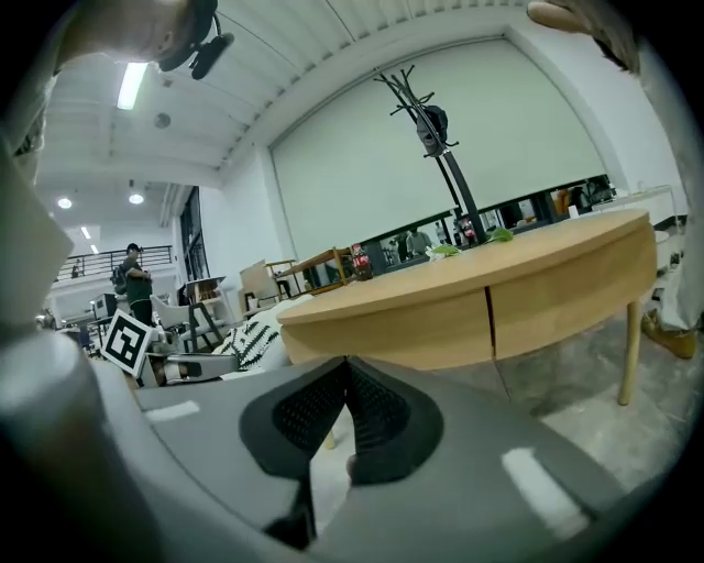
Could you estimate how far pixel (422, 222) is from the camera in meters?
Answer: Around 1.28 m
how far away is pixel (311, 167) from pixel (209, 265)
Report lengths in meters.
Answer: Around 2.71 m
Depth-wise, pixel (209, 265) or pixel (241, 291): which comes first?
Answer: Pixel (241, 291)
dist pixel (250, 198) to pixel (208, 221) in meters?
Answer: Around 1.54 m
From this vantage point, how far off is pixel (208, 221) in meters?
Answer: Around 2.56 m
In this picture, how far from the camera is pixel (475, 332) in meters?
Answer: Around 0.18 m
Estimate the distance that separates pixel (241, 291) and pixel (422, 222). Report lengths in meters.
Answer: Around 2.44 m
